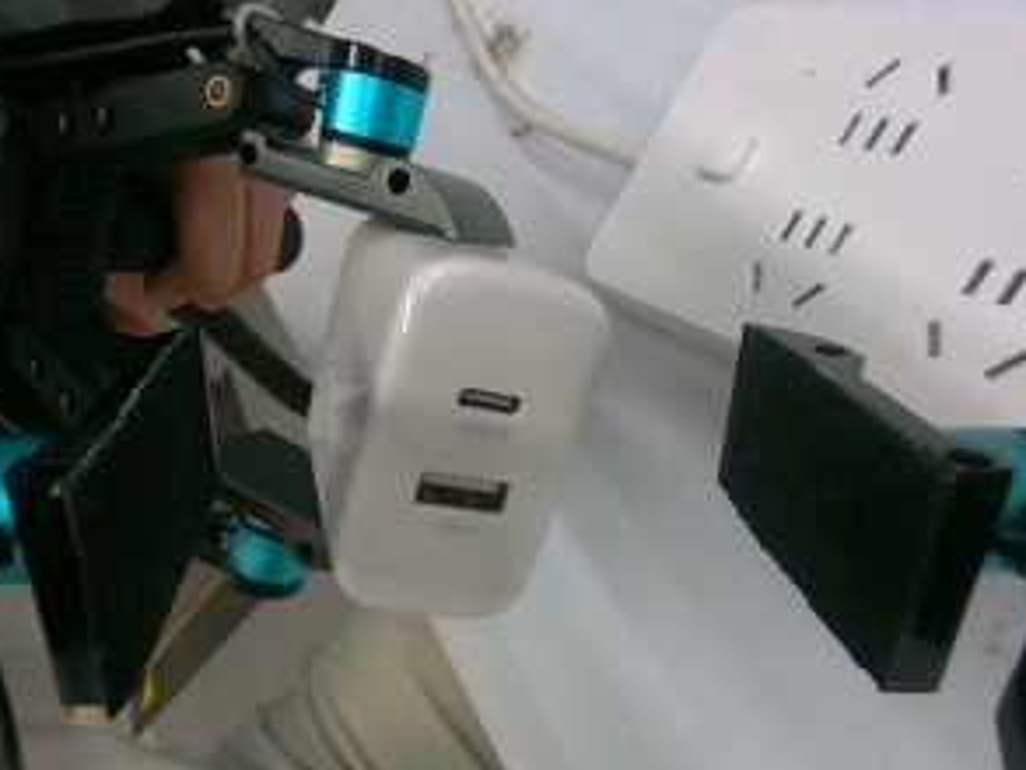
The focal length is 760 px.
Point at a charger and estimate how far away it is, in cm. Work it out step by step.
Position in the image: (456, 432)
Edges: (399, 606), (488, 250)
Apparent size = √((488 − 399)² + (606 − 250)²) = 367 px
Physical size ≈ 5.0 cm
Distance = focal length × physical size ÷ apparent size = 760 × 5.0 ÷ 367 = 10.4 cm
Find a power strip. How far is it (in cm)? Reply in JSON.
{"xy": [929, 190], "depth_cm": 16.2}
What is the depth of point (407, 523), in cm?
10.2
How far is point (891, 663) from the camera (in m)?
0.08
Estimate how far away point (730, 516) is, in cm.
20.2
